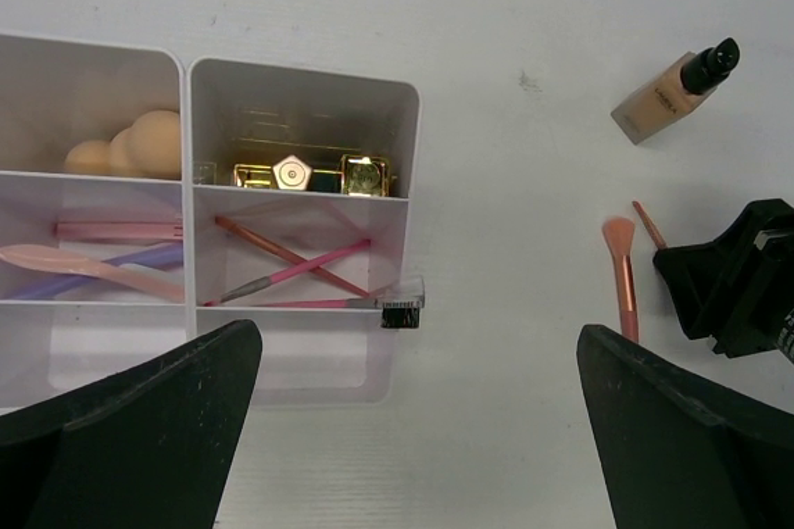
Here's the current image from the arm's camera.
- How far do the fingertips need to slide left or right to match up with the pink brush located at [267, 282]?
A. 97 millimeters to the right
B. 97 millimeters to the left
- B
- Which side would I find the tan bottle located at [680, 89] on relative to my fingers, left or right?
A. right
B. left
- A
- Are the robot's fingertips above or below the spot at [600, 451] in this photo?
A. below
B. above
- B
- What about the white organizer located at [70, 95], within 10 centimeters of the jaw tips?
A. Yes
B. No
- B
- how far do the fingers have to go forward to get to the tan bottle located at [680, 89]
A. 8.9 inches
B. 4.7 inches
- A
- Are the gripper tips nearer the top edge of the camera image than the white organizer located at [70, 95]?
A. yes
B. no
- B
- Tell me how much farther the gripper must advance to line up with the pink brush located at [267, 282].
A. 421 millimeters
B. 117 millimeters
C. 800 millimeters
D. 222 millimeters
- B
